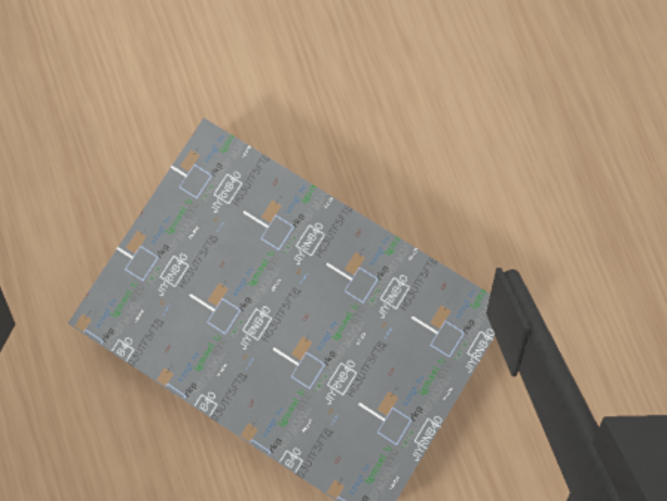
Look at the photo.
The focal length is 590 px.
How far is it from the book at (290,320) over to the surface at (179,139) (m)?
~0.129m
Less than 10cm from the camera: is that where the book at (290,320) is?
no
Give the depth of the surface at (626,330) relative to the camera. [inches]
~13.4in
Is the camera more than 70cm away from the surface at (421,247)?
no
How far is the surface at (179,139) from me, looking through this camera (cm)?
~34.7cm
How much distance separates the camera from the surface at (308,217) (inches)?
~12.5in
